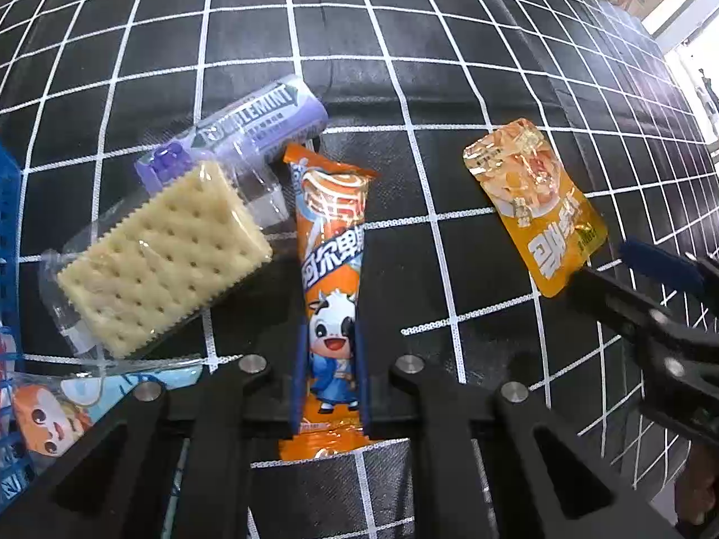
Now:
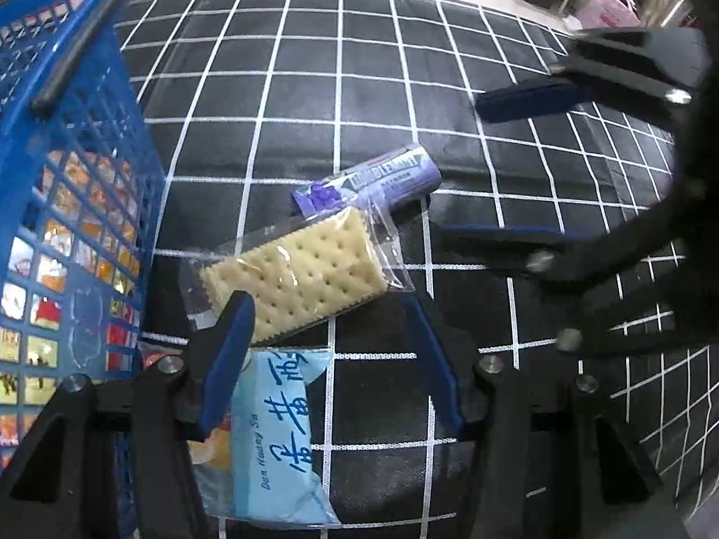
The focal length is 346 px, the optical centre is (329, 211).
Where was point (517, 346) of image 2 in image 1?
[455, 319]
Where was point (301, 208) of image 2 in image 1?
[143, 179]
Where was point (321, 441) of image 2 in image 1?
hidden
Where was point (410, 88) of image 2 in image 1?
[293, 12]
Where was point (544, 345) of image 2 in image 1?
[491, 311]
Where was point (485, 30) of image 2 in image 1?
out of view
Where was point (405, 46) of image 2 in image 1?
out of view
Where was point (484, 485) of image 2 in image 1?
on the gripper
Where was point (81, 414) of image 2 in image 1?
on the gripper
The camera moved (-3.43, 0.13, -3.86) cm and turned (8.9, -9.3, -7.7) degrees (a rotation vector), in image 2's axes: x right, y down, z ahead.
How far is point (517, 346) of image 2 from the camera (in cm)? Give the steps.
Match in image 1: (455, 319)
Lens distortion: too large to triangulate
Depth by eye ≈ 15.8 cm
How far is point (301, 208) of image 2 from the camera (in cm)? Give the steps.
Match in image 1: (143, 179)
Lens distortion: too large to triangulate
Depth by eye ≈ 16.9 cm
